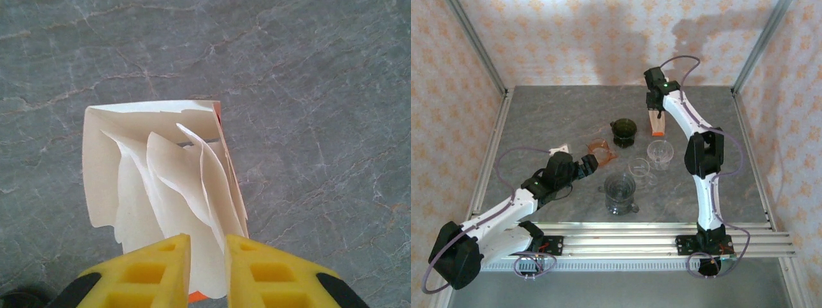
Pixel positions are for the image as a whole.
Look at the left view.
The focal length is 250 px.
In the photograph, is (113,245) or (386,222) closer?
(113,245)

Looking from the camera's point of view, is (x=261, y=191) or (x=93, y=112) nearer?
(x=93, y=112)

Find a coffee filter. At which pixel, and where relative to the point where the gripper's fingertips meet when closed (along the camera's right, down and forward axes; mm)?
(160, 186), offset (-22, -20, 19)

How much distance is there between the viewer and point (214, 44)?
9.65 inches

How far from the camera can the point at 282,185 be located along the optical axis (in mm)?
231

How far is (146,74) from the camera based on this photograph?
0.235m

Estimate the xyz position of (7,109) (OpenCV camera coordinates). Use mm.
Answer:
(-176, -37, 219)

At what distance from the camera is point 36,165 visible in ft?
0.703

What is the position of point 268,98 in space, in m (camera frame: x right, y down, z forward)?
(0.058, -0.051, 0.242)

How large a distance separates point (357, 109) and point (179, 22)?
19.6 centimetres

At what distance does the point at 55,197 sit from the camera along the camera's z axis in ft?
0.695

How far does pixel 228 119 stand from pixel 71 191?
152mm

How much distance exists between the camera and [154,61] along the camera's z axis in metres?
0.237

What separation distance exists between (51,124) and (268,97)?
0.199m

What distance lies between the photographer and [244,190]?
22.7 centimetres

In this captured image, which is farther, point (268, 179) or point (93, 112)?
point (268, 179)

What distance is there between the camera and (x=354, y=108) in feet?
0.816

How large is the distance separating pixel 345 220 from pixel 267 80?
0.152m
